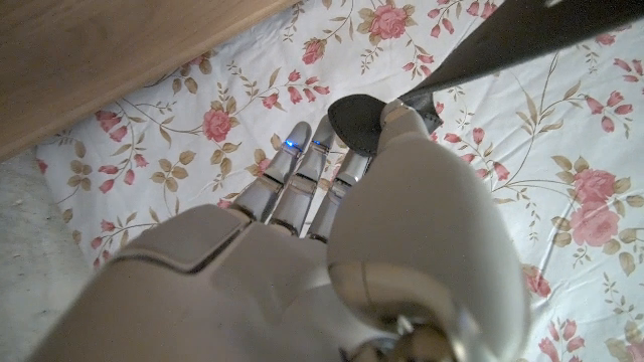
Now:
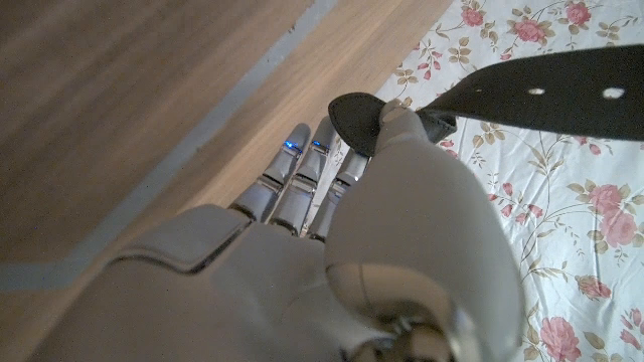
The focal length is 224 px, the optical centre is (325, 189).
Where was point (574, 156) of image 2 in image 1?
[577, 124]
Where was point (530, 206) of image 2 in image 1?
[496, 164]
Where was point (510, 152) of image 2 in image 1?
[499, 93]
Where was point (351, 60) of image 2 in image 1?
out of view
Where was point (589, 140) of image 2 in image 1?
[605, 111]
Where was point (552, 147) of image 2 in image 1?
[555, 105]
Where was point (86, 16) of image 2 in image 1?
out of view
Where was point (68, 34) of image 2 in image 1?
out of view
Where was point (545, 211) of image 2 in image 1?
[512, 176]
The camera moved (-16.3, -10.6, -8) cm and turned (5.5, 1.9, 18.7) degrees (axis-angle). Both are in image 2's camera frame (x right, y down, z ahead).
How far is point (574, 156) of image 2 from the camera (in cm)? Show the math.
Same point in image 1: (577, 124)
Lens distortion: small
Corrected for the turn = (577, 124) rotated by (-5.5, -1.9, -18.7) degrees = (524, 78)
Disparity in y = 78 - 156 = -78 px
Pixels from centre = 78 - 189 = -111 px
Depth = (focal length · move down - pixels from centre · move ahead) / disparity = (224 · (-10.6) - (-111) · (-8)) / (-78) = (-2374.4 - 888) / (-78) = -3262.4 / (-78) = 41.8 cm
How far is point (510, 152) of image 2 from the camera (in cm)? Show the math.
Same point in image 1: (499, 93)
Lens distortion: small, but non-square pixels can throw off triangulation
Depth ≈ 43.6 cm
